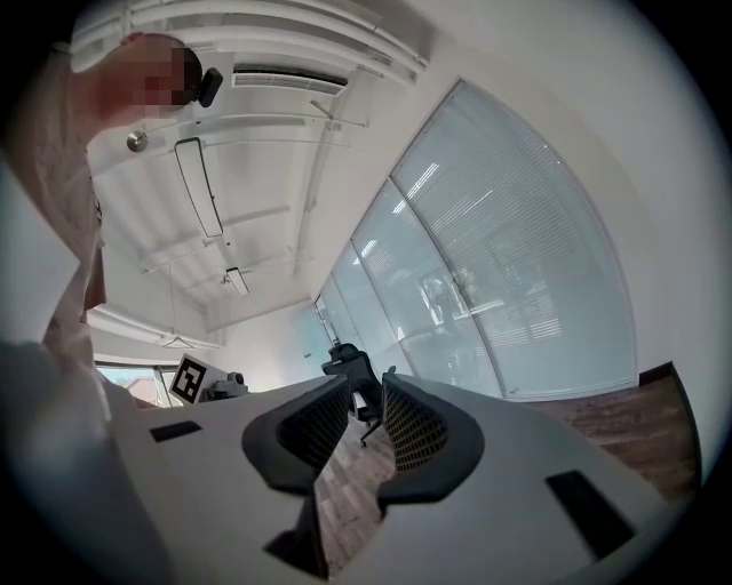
The spot at (378, 289) lies at roughly 2.32 m from the camera.
Taking depth into account, the spot at (387, 327) and the spot at (288, 333) are 3.37 m apart.
The distance from the camera to the spot at (333, 246) is 3.01 m.
The camera sees the spot at (320, 169) at a depth of 2.36 m.
Measured from the camera, the closer of the spot at (387, 327) and the spot at (288, 333) is the spot at (387, 327).
The spot at (235, 369) appears at a camera distance of 3.69 m.
